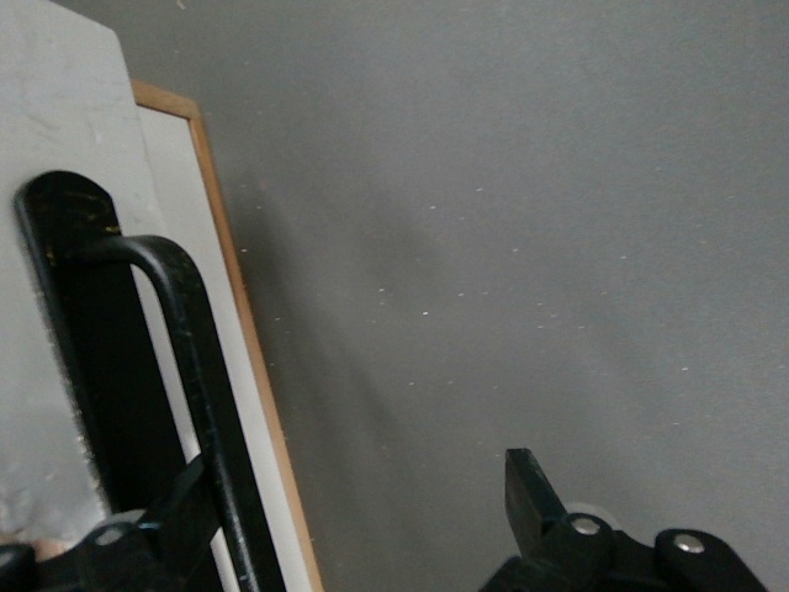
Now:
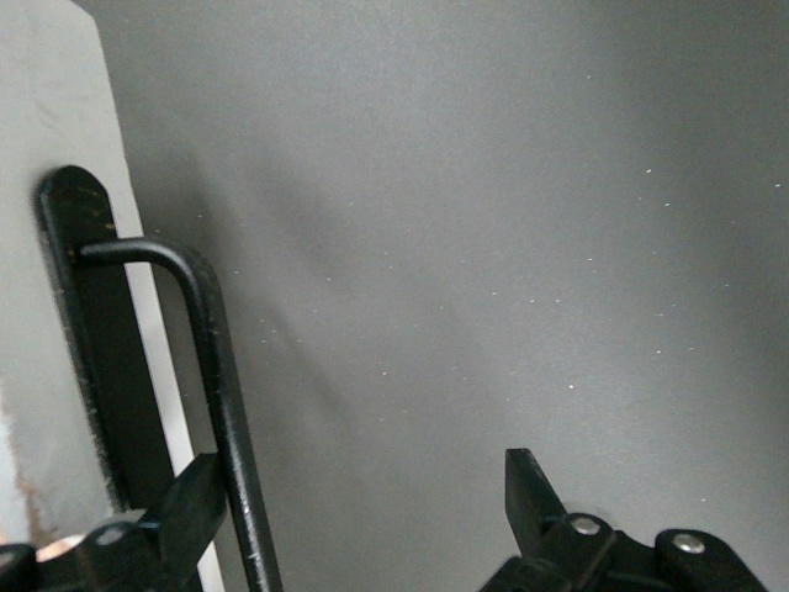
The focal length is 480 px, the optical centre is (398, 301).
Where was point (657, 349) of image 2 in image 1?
out of view
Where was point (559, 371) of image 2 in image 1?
out of view
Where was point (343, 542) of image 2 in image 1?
hidden
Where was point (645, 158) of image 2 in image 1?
out of view
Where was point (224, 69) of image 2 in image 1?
[519, 29]
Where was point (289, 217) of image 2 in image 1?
[581, 190]
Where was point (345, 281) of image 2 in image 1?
[644, 264]
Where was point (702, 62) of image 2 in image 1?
out of view
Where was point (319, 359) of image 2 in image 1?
[604, 353]
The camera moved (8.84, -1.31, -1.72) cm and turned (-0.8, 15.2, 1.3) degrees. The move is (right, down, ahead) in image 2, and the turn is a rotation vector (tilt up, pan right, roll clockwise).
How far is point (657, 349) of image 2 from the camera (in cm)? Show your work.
In image 1: out of view, so can't triangulate
Estimated depth ≈ 29.4 cm
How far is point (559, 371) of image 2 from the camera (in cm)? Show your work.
In image 1: out of view, so can't triangulate
Estimated depth ≈ 29.6 cm
